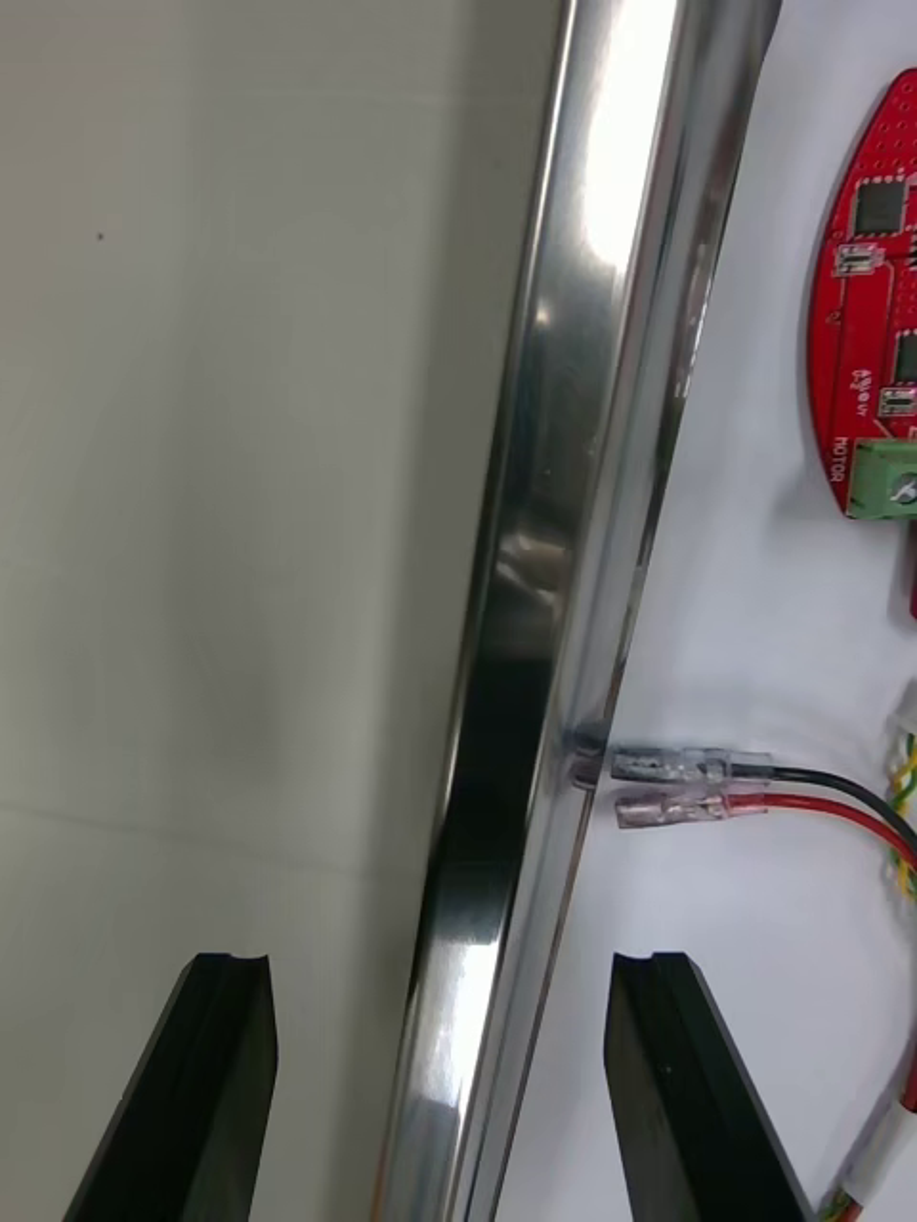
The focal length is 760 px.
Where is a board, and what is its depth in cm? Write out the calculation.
Location: (868, 308)
Edges: (861, 134), (861, 518)
Size in the image = 518 - 134 = 384 px
Actual size: about 4.7 cm
Distance from the camera = focal length * actual size / size in the image = 760 * 4.7 / 384 = 9.3 cm
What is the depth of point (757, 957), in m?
0.13
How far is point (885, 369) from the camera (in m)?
0.10
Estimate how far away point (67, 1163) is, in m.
0.15
